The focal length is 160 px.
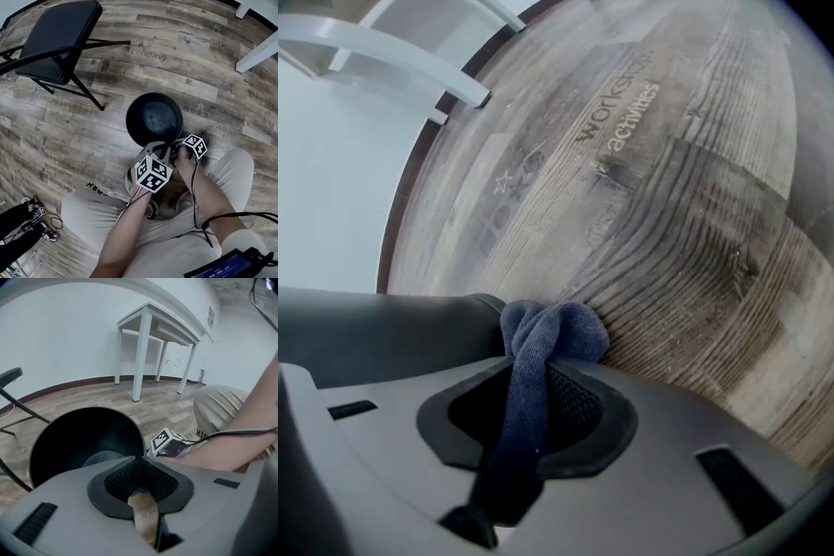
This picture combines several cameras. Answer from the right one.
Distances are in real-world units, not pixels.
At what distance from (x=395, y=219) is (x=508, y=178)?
3.426 ft

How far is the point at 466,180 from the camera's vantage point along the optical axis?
10.19 inches

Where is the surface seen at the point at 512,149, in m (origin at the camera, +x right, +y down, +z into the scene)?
(-0.057, -0.183, 0.191)

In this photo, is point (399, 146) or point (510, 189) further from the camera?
point (399, 146)

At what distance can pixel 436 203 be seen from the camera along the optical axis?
344 millimetres

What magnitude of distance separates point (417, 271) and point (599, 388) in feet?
1.727

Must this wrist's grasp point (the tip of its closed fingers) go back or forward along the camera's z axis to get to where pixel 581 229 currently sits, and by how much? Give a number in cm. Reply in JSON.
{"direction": "forward", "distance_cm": 2.7}

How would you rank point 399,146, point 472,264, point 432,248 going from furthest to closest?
1. point 399,146
2. point 432,248
3. point 472,264

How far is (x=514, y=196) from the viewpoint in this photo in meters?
0.178

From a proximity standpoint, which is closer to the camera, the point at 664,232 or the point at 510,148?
the point at 664,232

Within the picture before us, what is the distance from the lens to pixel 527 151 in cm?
17.3

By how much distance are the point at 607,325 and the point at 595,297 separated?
2.1cm

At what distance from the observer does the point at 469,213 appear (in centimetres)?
23.3

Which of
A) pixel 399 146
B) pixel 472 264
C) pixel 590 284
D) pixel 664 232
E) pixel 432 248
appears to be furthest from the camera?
pixel 399 146

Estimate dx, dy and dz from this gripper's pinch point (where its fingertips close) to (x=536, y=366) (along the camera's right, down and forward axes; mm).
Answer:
(13, 2, -11)

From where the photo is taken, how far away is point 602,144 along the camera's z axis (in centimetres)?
12.4

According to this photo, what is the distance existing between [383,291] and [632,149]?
5.070 feet

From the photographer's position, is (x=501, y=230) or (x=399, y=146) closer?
(x=501, y=230)

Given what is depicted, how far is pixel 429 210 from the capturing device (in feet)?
1.216

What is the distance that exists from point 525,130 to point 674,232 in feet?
0.758

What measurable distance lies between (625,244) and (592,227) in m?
0.030

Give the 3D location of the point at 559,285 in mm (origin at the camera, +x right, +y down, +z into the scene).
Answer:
(3, 6, 137)

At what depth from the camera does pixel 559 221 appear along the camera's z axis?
0.142 m

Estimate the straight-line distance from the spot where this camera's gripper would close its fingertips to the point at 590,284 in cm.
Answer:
7.1

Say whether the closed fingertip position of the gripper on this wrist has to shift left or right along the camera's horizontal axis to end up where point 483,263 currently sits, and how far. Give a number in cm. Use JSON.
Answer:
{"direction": "left", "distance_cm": 6.9}

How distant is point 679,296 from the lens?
93mm

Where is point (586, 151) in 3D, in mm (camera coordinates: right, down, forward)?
(32, -117, 132)
